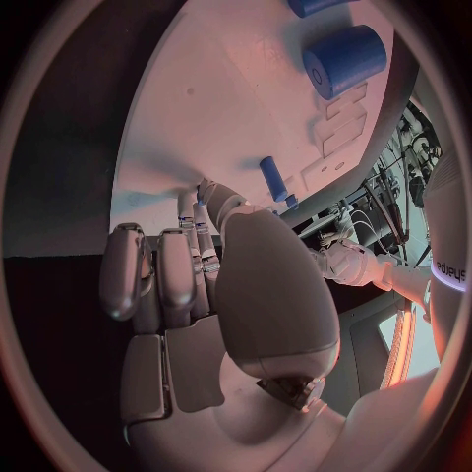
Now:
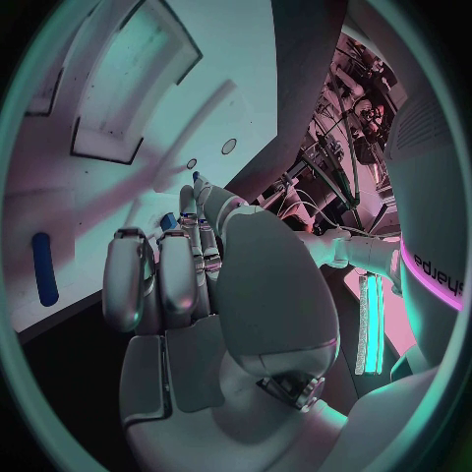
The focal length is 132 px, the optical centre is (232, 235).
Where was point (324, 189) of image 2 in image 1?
[380, 221]
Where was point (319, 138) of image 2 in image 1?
[380, 171]
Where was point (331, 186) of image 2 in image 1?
[387, 218]
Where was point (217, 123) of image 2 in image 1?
[342, 153]
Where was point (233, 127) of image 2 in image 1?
[344, 156]
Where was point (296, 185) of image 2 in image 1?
[352, 212]
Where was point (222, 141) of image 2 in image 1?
[338, 162]
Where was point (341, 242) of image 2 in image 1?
[389, 266]
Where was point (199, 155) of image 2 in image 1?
[327, 166]
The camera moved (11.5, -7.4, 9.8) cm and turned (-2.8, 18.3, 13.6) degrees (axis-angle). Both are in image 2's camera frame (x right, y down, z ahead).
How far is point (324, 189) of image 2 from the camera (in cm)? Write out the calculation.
Same point in image 1: (380, 221)
Lens distortion: too large to triangulate
Estimated depth ≈ 118.0 cm
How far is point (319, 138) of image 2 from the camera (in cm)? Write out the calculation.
Same point in image 1: (380, 171)
Lens distortion: too large to triangulate
Estimated depth ≈ 53.4 cm
